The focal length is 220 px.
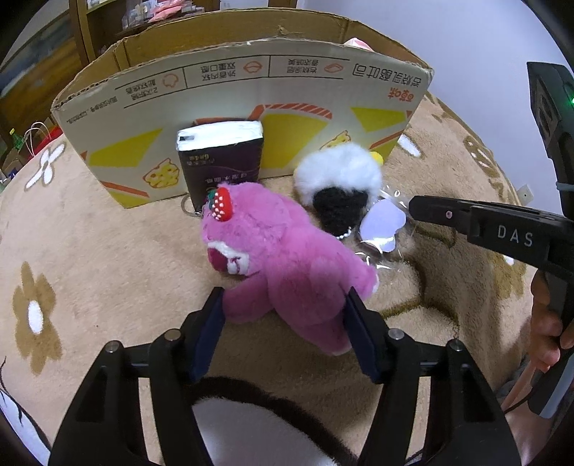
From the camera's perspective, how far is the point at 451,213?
0.381ft

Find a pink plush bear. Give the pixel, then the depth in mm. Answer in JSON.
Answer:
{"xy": [283, 265], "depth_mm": 102}

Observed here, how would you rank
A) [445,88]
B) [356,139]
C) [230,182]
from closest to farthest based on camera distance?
[230,182]
[356,139]
[445,88]

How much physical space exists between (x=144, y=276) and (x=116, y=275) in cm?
2.6

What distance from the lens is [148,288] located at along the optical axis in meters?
0.124

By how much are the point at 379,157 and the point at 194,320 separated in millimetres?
171

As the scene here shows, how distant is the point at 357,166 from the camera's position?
139 millimetres

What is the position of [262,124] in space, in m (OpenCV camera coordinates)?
(-0.013, -0.064, 0.119)

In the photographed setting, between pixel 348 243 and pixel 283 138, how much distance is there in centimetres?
8.4

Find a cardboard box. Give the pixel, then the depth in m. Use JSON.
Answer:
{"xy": [233, 93], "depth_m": 0.093}

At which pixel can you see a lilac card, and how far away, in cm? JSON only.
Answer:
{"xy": [382, 226], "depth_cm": 14.1}

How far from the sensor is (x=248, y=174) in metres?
0.128

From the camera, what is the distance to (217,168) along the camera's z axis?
11.3cm

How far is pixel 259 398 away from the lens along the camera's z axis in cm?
10.5

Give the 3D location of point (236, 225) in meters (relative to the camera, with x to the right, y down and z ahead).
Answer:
(-0.022, -0.004, 0.104)

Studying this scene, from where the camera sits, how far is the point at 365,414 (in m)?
0.103

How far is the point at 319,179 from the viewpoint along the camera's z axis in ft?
0.476

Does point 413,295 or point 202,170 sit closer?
point 202,170

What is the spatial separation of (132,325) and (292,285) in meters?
0.111

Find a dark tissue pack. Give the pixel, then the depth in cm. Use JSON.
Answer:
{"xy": [222, 158], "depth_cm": 10.9}

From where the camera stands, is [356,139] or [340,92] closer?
[340,92]
